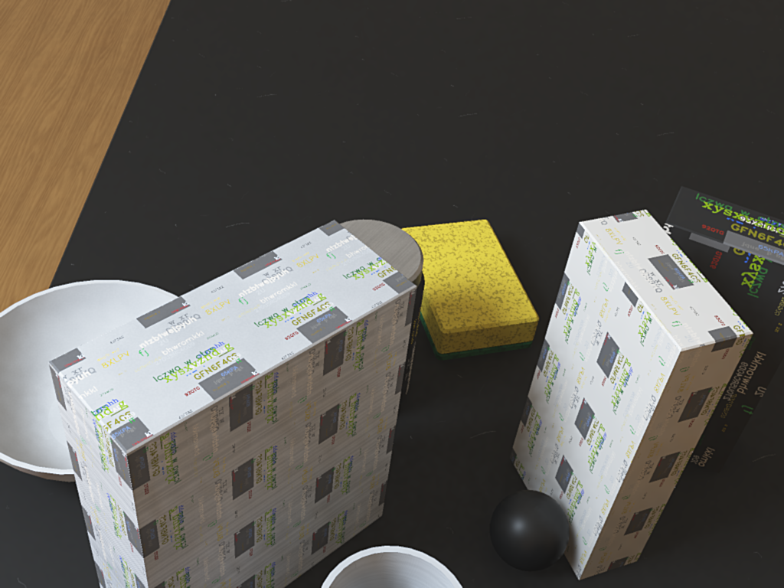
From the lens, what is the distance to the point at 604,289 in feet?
1.537

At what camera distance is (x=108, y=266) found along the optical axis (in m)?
0.706

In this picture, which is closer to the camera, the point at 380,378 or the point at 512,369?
the point at 380,378

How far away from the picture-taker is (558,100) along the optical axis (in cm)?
92.9

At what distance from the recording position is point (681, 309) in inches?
17.25

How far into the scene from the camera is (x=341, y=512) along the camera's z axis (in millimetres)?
530

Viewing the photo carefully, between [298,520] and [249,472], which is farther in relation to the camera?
[298,520]

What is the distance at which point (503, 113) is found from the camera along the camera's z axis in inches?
35.58

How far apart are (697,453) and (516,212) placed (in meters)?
0.265

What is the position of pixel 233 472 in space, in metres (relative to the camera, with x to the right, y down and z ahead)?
(-0.070, 0.079, 0.424)

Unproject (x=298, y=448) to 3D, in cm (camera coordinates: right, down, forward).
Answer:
(-4.4, 7.3, 45.3)

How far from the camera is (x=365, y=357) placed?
447mm

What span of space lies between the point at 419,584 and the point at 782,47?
836mm

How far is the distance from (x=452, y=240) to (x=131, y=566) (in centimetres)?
36.3

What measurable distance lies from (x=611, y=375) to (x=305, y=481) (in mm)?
161

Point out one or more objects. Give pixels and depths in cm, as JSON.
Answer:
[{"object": "sponge", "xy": [471, 292], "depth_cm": 67.8}]

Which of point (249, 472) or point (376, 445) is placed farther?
point (376, 445)

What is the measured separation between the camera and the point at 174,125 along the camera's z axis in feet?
2.761
